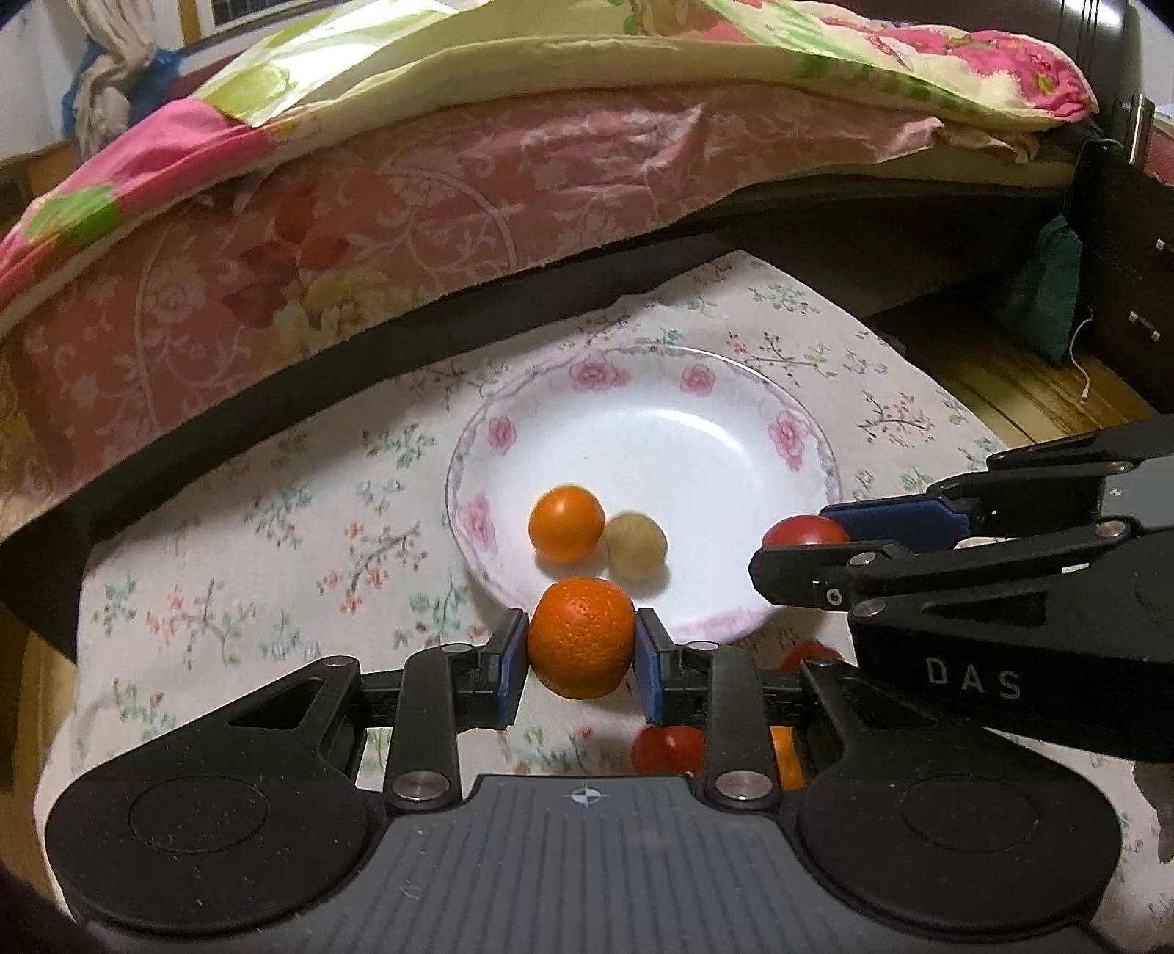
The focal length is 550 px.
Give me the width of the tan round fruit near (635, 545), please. 0.025 metres
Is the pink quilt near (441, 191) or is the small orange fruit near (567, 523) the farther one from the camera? The pink quilt
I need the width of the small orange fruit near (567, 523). 0.034 metres
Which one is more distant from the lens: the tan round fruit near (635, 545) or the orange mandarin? The tan round fruit
